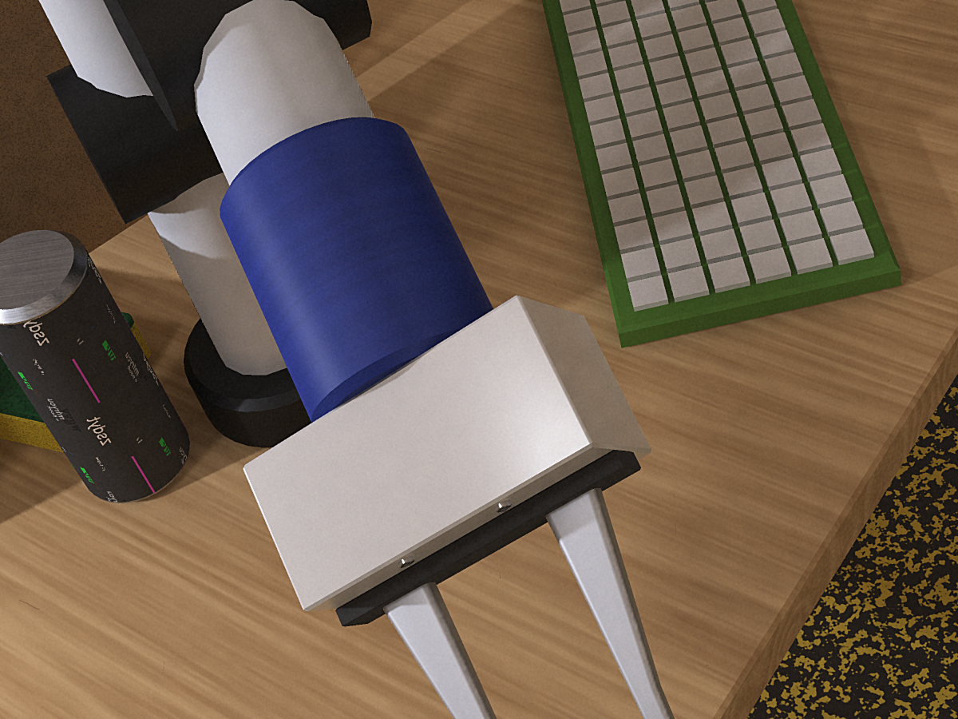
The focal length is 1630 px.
the can located at [85, 369] distance to camera	68.7 centimeters
the point at [178, 215] or the point at [157, 335] in front	The point at [178, 215]
direct distance the can located at [85, 369]–the point at [178, 215]	7.9 centimeters
the point at [755, 281] observed depth	74.6 centimeters
the point at [398, 620] distance from lens	47.9 centimeters
depth gap the point at [902, 678] vs the point at [560, 322]	87.2 centimeters
the point at [548, 300] observed depth	78.5 centimeters
the point at [157, 335] / the point at [548, 300] distance	20.1 centimeters
